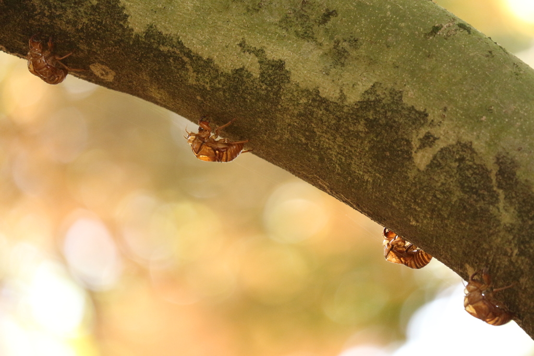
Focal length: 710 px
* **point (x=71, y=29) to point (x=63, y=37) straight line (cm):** 0.5
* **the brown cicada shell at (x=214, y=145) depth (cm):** 31.1
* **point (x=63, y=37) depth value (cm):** 27.7
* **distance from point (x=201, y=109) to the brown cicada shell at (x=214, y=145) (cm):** 3.5
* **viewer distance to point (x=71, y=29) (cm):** 27.4
